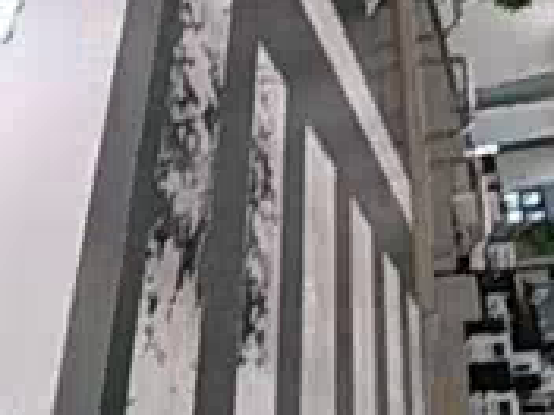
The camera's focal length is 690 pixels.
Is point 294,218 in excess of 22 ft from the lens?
Nope.

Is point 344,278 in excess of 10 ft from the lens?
Yep.

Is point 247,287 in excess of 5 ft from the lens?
Yep.

